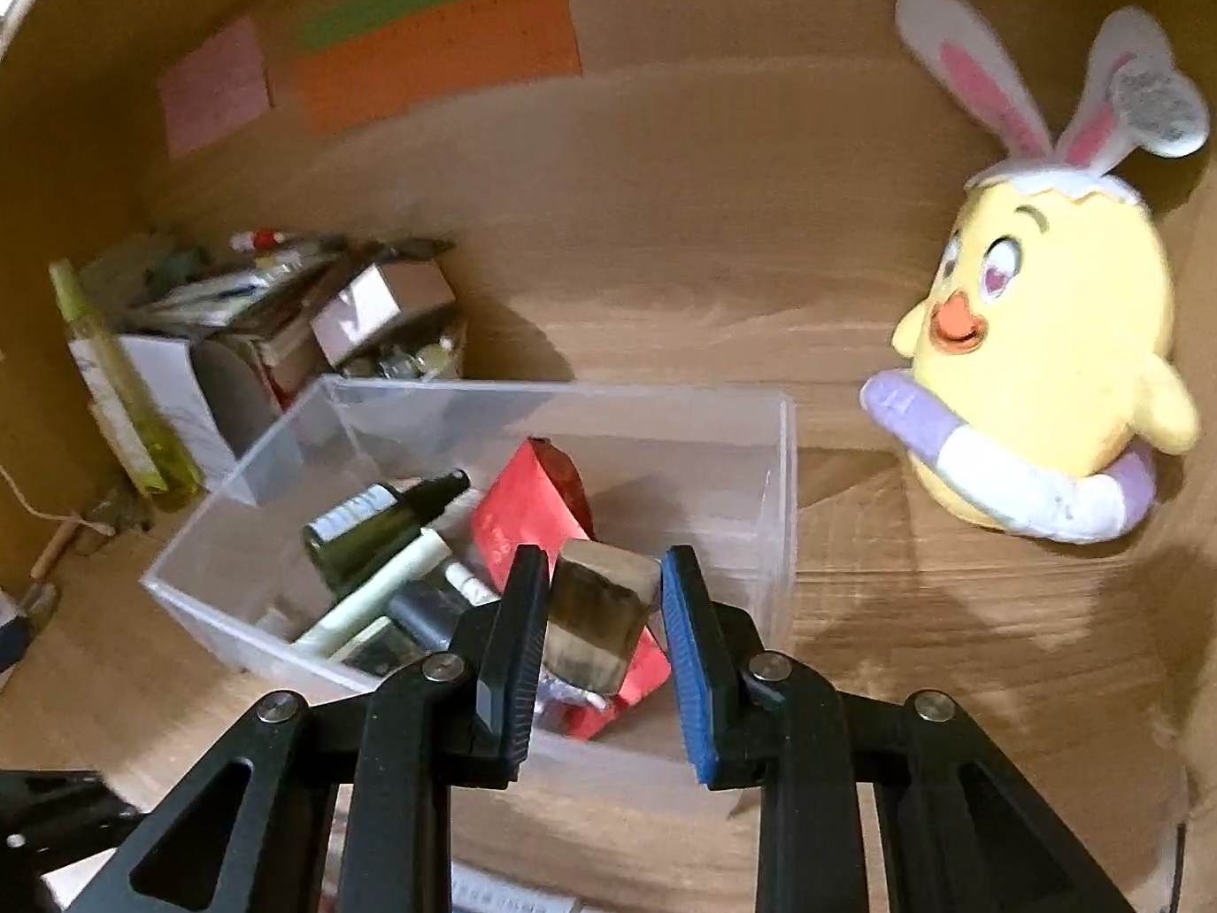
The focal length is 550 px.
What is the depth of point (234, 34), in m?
0.263
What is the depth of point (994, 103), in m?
0.180
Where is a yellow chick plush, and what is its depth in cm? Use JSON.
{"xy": [1034, 343], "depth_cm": 15.9}
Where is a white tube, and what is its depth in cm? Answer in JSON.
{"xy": [483, 894], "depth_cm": 12.9}
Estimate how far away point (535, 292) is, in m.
0.358
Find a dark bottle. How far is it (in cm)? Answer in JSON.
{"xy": [360, 535], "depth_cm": 23.3}
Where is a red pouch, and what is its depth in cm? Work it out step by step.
Position in the image: (537, 503)
Edges: (472, 535), (582, 482)
Span in pixels = sqrt((582 - 472)^2 + (535 - 482)^2) = 122 px
True span: about 5.7 cm
Depth = focal length * true span / span in pixels = 550 * 5.7 / 122 = 25.7 cm
